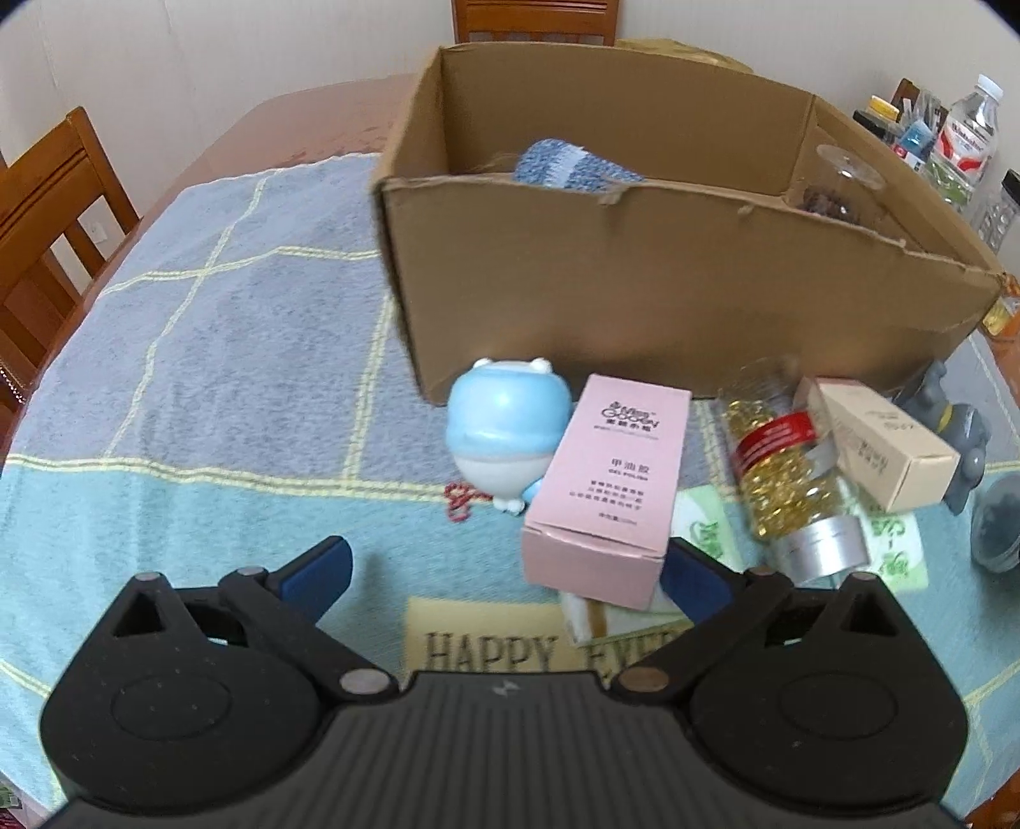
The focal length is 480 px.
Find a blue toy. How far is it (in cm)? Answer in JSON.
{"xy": [507, 434], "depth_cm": 15.4}
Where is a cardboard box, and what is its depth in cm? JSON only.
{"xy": [670, 287], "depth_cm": 14.2}
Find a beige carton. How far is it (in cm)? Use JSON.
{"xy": [883, 450], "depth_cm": 13.5}
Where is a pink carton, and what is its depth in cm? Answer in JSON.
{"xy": [612, 485], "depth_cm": 13.1}
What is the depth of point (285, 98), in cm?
49.9
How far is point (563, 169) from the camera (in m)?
0.247
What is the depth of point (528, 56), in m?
0.236
